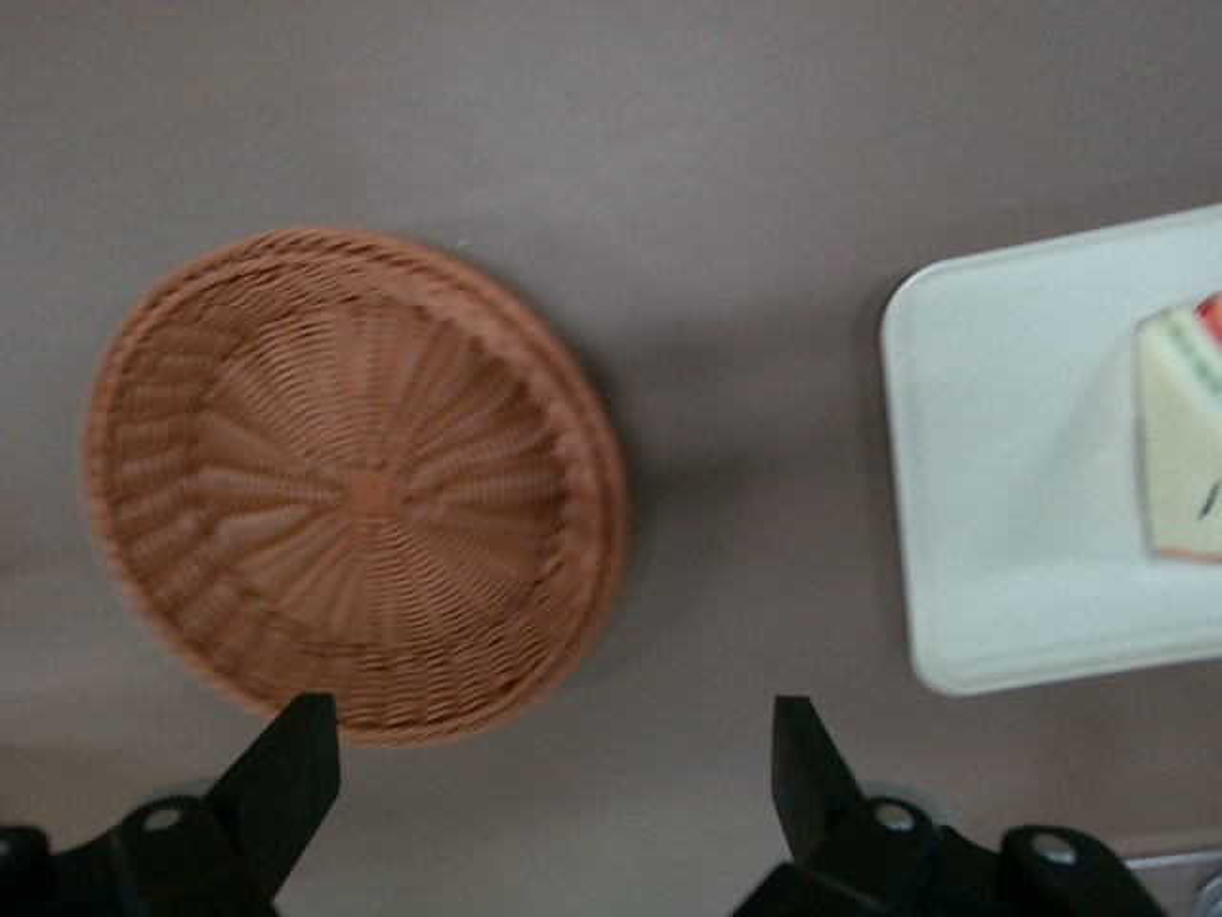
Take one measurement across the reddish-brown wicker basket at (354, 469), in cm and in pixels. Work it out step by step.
True size ≈ 28.6 cm
Edges: (94, 396), (621, 571)
Size in pixels = √((621 - 94)² + (571 - 396)²) = 555 px
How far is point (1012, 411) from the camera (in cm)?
41.5
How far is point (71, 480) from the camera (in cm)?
45.2
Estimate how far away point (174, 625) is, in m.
0.424
